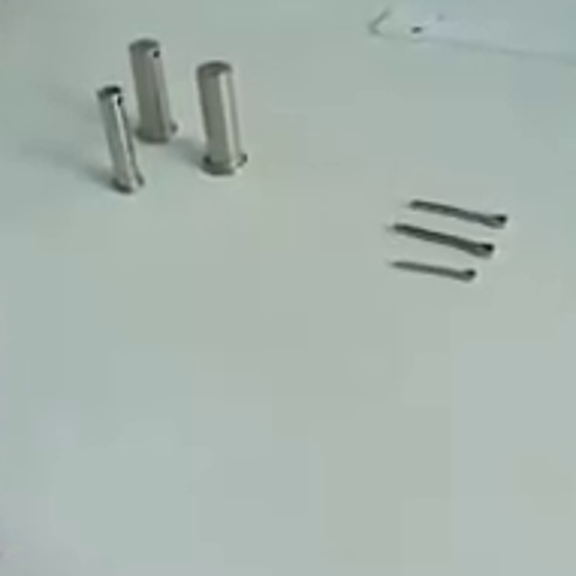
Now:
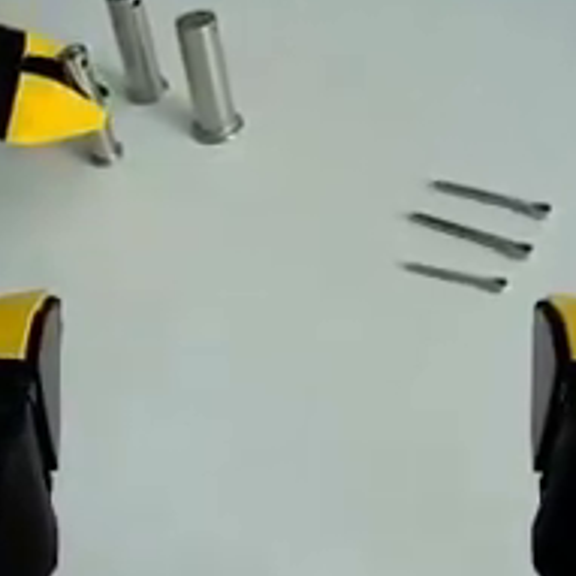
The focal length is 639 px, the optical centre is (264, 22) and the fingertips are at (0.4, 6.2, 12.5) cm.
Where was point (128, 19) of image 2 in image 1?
[147, 69]
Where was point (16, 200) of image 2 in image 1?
[47, 220]
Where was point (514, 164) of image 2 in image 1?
[483, 189]
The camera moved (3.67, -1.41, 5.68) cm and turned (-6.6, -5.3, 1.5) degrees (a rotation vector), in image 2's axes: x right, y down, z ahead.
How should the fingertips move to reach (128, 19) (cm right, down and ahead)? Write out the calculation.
Same point in image 1: (147, 69)
Lens distortion: small
With the camera's turn undone = (147, 69) rotated by (6.6, 5.3, -1.5) degrees = (208, -3)
Disparity in x = 208 - 128 = 80 px
Pixels from centre = 208 - 264 = -56 px
Depth = (focal length * move right - pixels from centre * move ahead) / disparity = (639 * 3.67 - (-56) * 5.68) / 80 = (2345.13 - (-318.08)) / 80 = 2663.21 / 80 = 33.3 cm
Right of the camera = (x - centre x) * depth / focal length = (128 - 264) * 33.3 / 639 = -7.1 cm
Down from the camera = (y - centre y) * depth / focal length = (19 - 22) * 33.3 / 639 = -0.2 cm
From the fingertips = (right, down, depth) - fingertips = (-7.1, -0.2, 33.3) - (0.4, 6.2, 12.5) = (-7.5, -6.4, 20.8) cm
Would the fingertips close on that exact spot? no
